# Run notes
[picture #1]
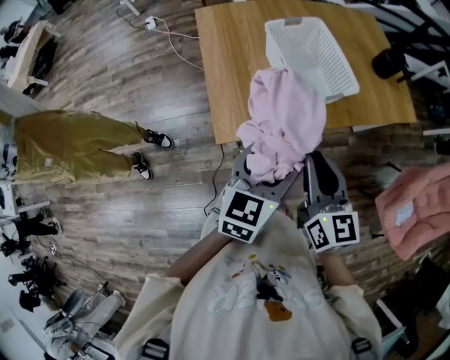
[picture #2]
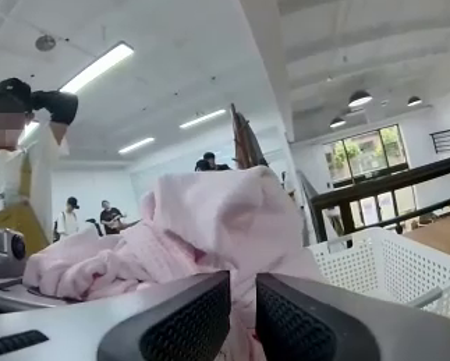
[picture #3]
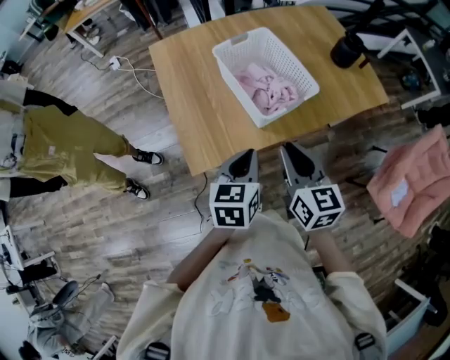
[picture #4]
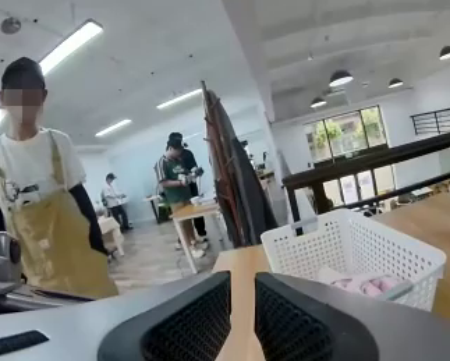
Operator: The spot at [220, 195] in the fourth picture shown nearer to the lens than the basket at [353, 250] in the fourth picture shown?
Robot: No
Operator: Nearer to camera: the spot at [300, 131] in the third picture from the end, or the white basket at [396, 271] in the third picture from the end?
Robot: Should be the white basket at [396, 271] in the third picture from the end.
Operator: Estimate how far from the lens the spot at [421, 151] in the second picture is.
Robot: About 5.26 m from the camera.
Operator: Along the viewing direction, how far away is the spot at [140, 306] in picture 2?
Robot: Close to 0.07 m.
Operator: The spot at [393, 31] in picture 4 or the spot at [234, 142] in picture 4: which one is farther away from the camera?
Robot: I think the spot at [393, 31] in picture 4.
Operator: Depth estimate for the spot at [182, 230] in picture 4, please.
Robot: 2.28 m from the camera.
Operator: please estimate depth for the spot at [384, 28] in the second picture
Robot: That's 3.19 m.
